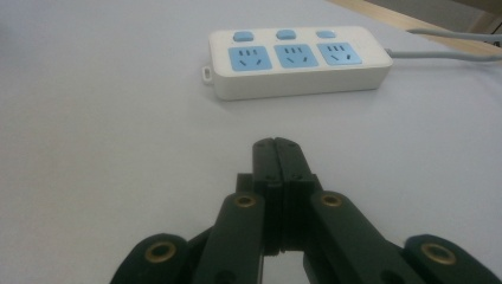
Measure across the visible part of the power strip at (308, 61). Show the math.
Actual size ≈ 16.6 cm
Endpoints: (210, 65), (390, 58)
Size in the image = sqrt((390 - 210)^2 + (65 - 58)^2) = 180 px
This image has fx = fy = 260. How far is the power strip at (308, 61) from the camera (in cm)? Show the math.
Distance from the camera = focal length * actual size / size in the image = 260 * 16.6 / 180 = 24.0 cm
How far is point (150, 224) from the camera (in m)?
0.163
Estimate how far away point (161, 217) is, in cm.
16.6
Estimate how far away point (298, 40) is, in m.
0.248
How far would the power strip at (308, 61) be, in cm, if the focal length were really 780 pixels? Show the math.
Distance from the camera = focal length * actual size / size in the image = 780 * 16.6 / 180 = 71.9 cm
